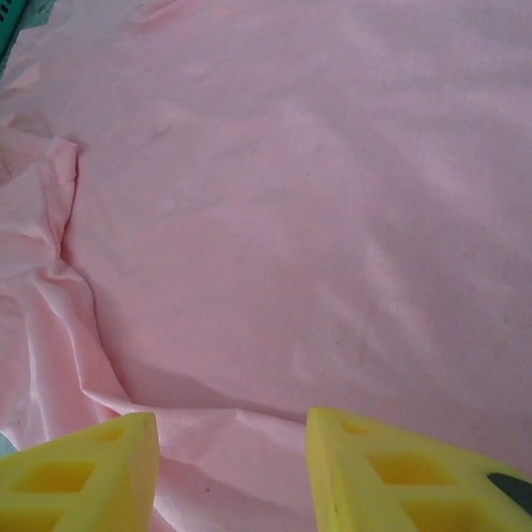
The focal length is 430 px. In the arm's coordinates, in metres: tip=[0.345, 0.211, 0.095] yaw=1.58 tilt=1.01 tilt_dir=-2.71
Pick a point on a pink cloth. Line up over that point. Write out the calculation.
Pink cloth: at (318, 207)
Spot straight below the gripper: (346, 443)
Error right in the image ≈ 0.001 m
Error up in the image ≈ 0.095 m
Image right, in the arm's axes = (cos(yaw), sin(yaw)) = (cos(1.58), sin(1.58)) = (-0.009, 1.000)
Image up, in the arm's axes = (-sin(yaw), cos(yaw)) = (-1.000, -0.009)
Move = error right · image right + error up · image up = 0.001 · (-0.009, 1.000) + 0.095 · (-1.000, -0.009) = (-0.095, 0.000) m
Target = tip + move = (0.345, 0.211) + (-0.095, 0.000) = (0.250, 0.211) m
Distance to move = √((-0.095)² + 0.000²) = 0.095 m
Lined up before the move (within 0.02 m)? 0.095 ≥ 0.02, so no
